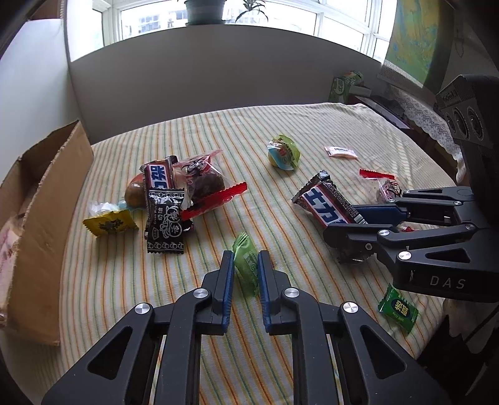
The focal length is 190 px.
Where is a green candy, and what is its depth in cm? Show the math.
Location: (243, 248)
Edge pixels: (242, 232), (250, 289)
Size in pixels = √((250 - 242)² + (289 - 232)²) = 58 px
Actual size ≈ 3.8 cm
Distance from the camera = focal length · actual size / size in pixels = 190 · 3.8 / 58 = 12.4 cm
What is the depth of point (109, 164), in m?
0.198
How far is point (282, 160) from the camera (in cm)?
19.1
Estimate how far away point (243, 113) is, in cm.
28.5
